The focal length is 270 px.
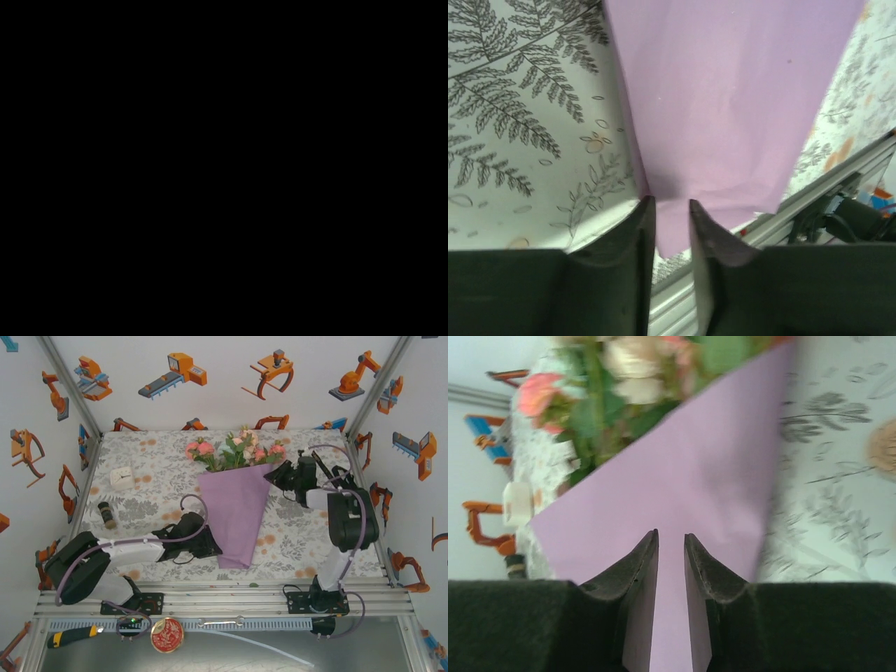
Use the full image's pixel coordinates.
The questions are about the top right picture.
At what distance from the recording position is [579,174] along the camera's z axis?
5.00 inches

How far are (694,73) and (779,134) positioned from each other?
118 millimetres

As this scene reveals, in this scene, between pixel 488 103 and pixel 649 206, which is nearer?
pixel 488 103

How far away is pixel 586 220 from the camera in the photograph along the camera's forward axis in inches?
5.54

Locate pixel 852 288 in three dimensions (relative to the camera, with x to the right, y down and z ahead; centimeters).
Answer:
(2.0, 1.3, 3.0)

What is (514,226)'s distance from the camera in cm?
11.7

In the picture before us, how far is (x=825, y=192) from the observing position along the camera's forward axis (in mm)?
390

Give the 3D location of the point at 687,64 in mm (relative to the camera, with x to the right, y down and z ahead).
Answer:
(9, -53, 139)

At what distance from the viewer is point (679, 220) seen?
18.5 centimetres

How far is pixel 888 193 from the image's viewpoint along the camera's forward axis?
0.623 m

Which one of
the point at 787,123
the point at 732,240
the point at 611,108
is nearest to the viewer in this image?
the point at 732,240

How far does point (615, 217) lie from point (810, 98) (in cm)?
19.7

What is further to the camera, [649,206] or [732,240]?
[649,206]

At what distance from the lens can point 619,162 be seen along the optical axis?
0.139m

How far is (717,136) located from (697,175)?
0.091 ft

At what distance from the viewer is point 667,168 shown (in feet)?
0.521

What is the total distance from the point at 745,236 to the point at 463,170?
258 millimetres
